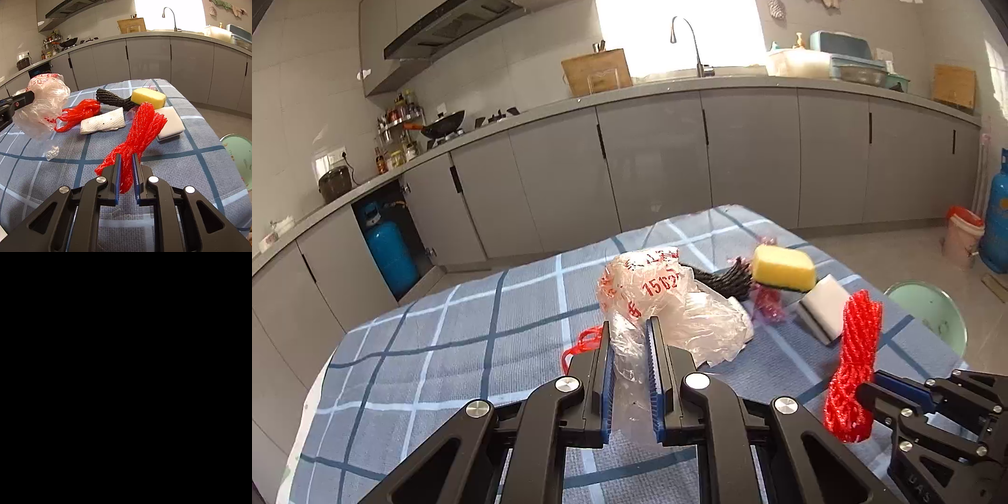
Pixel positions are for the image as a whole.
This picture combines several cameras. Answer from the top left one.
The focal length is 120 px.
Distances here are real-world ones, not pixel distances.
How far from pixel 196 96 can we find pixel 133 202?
4.047ft

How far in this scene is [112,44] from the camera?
3.345 feet

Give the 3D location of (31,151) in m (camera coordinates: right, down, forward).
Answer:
(-0.243, 0.064, 0.234)

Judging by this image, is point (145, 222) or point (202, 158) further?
point (202, 158)

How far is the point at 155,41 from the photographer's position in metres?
0.874

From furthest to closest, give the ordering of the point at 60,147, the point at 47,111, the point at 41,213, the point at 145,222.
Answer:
the point at 60,147, the point at 47,111, the point at 145,222, the point at 41,213

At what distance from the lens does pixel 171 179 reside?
15.5cm

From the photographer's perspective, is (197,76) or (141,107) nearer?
(141,107)

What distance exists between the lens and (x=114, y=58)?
3.698 feet

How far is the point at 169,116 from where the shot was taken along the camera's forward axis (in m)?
0.215

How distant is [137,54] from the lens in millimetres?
1022

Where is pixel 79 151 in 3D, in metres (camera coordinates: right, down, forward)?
(-0.093, 0.051, 0.222)

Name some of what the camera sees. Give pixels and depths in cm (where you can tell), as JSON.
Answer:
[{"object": "green basin", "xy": [244, 157]}, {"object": "yellow sponge", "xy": [149, 98], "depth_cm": 23.6}, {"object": "red foam net", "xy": [142, 128]}, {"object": "white paper towel", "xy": [103, 121], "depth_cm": 25.8}, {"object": "black net", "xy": [114, 101]}, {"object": "white sponge", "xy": [170, 122], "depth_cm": 21.1}]

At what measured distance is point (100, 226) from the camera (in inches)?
4.28

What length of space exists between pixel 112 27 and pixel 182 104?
5.714 ft

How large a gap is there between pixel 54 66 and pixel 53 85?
1822 millimetres

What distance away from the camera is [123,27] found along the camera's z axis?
46.62 inches

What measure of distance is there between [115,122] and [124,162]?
0.481ft
